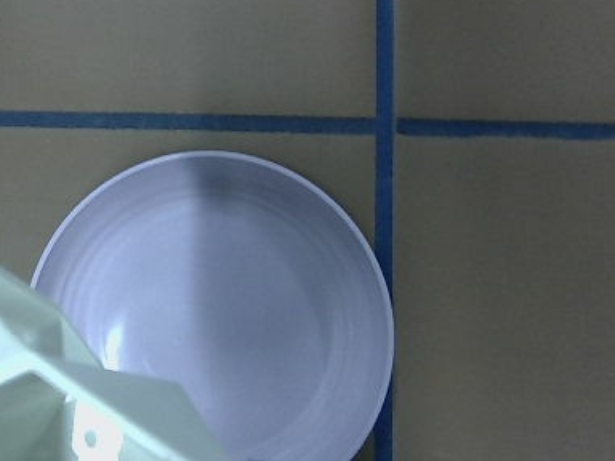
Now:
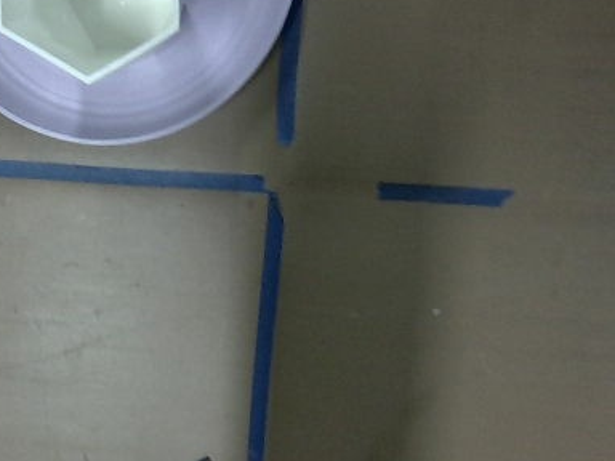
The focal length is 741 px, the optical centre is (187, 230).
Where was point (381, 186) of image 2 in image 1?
out of view
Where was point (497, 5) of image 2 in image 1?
[578, 370]
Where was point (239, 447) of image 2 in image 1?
out of view
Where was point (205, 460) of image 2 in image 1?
out of view
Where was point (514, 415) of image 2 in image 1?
out of view
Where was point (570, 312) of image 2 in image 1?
out of view
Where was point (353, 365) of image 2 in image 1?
out of view
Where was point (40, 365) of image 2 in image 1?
out of view
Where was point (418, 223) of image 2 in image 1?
out of view
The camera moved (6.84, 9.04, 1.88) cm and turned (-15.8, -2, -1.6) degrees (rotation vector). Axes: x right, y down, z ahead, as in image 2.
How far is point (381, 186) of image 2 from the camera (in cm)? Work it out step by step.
Same point in image 1: out of view, so can't triangulate
Depth ≈ 41.8 cm
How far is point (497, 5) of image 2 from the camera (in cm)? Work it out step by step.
Same point in image 1: (578, 370)
Lens distortion: small
With the camera's turn undone = (578, 370) rotated by (15.8, 2, 1.6) degrees = (604, 176)
Shift in y = 176 − 5 = 171 px
Pixels from centre = 176 − 230 = -54 px
Depth = (focal length × move down − pixels from centre × move ahead) ÷ shift = (741 × 9.04 − (-54) × 1.88) ÷ 171 = (6698.64 − (-101.52)) ÷ 171 = 6800.16 ÷ 171 = 39.8 cm
